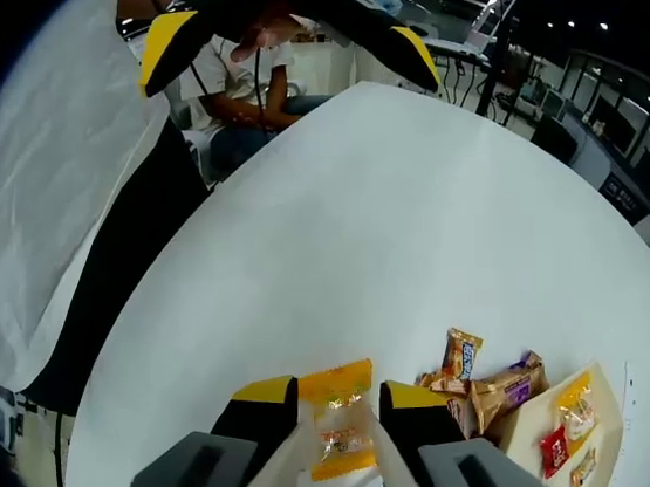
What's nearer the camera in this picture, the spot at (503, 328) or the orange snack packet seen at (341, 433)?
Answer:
the orange snack packet seen at (341, 433)
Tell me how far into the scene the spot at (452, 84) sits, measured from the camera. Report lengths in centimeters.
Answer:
258.2 cm
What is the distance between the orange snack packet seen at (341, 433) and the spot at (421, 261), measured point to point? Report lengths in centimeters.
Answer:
14.4 cm
